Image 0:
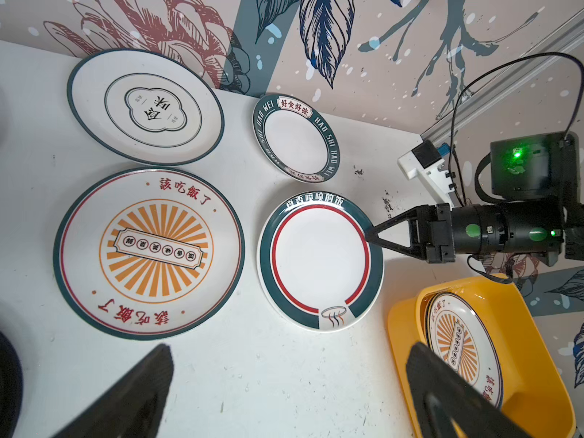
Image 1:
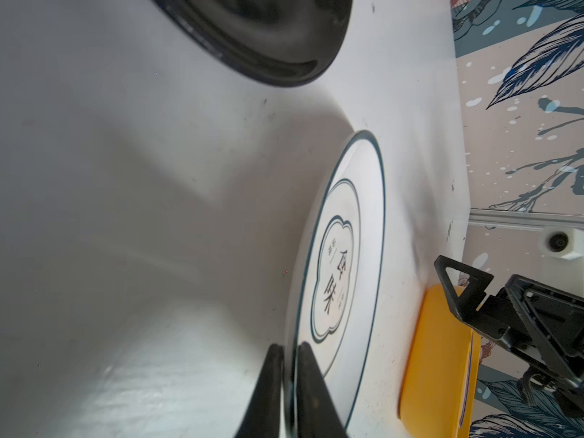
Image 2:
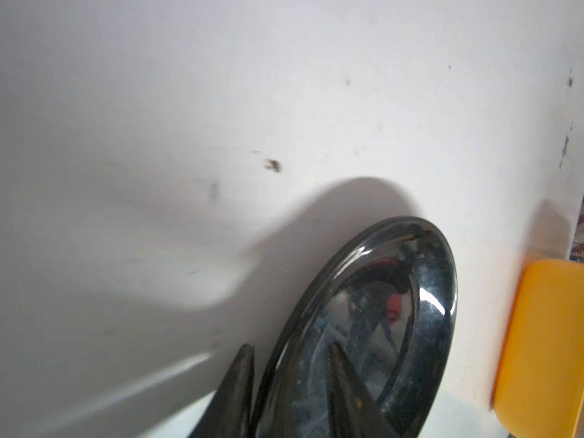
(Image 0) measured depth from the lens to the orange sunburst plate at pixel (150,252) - 26.8 cm.
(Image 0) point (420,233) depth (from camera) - 31.7 cm.
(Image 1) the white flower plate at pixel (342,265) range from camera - 18.0 cm.
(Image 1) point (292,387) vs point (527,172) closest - Point (292,387).
